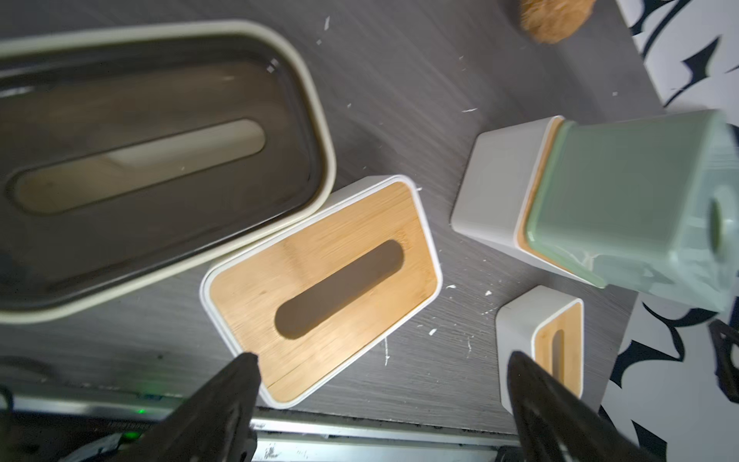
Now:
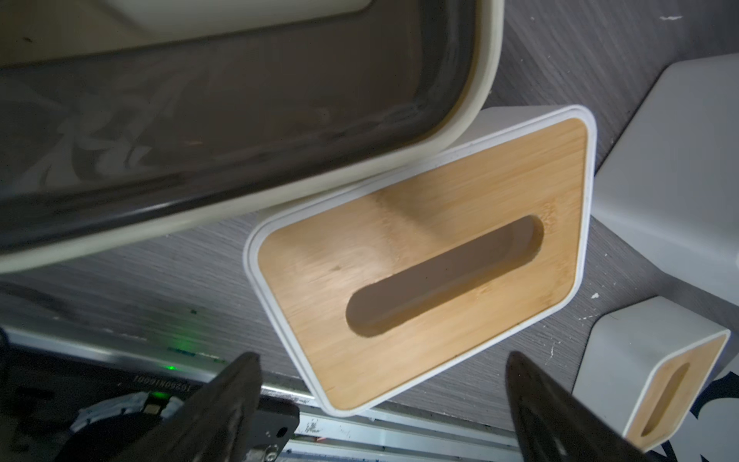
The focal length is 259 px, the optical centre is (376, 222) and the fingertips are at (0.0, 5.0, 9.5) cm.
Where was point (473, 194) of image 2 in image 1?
[346, 233]
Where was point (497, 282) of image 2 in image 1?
[381, 287]
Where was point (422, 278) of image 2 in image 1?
[326, 292]
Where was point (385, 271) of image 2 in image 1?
[297, 289]
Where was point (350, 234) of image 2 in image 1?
[269, 269]
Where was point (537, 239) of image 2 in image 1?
[402, 254]
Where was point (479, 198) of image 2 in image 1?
[351, 234]
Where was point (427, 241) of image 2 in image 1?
[322, 266]
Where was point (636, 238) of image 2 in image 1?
[492, 244]
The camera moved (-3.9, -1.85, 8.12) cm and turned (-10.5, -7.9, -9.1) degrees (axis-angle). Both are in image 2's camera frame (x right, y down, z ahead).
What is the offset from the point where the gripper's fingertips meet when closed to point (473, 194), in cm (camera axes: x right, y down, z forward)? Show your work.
Same point in image 1: (346, 233)
Lens distortion: small
Without the rotation = (346, 233) rotated by (10.5, 7.9, 9.1) degrees = (384, 183)
Disparity in x = 384 - 473 = -89 px
Pixels from centre = 384 - 376 = 8 px
Depth = (focal length · move right - pixels from centre · move ahead) / disparity = (259 · (-3.9) - 8 · 8.12) / (-89) = (-1010.1 - 64.96) / (-89) = -1075.06 / (-89) = 12.1 cm
Right of the camera = (x - centre x) · depth / focal length = (473 - 376) · 12.1 / 259 = 4.5 cm
Down from the camera = (y - centre y) · depth / focal length = (194 - 222) · 12.1 / 259 = -1.3 cm
Offset = (right, down, depth) - fingertips = (4.5, -1.3, 12.1) - (0.0, 5.0, 9.5) = (4.5, -6.3, 2.6) cm
Between the fingers? no
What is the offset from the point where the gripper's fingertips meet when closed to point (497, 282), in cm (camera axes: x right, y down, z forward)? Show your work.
Same point in image 1: (381, 287)
Lens distortion: small
Without the rotation = (381, 287) rotated by (10.5, 7.9, 9.1) degrees = (410, 242)
Disparity in x = 410 - 497 = -87 px
Pixels from centre = 410 - 376 = 34 px
Depth = (focal length · move right - pixels from centre · move ahead) / disparity = (259 · (-3.9) - 34 · 8.12) / (-87) = (-1010.1 - 276.08) / (-87) = -1286.18 / (-87) = 14.8 cm
Right of the camera ≈ 6.9 cm
Down from the camera ≈ 3.2 cm
Offset = (right, down, depth) - fingertips = (6.9, 3.2, 14.8) - (0.0, 5.0, 9.5) = (6.9, -1.8, 5.3) cm
Between the fingers? no
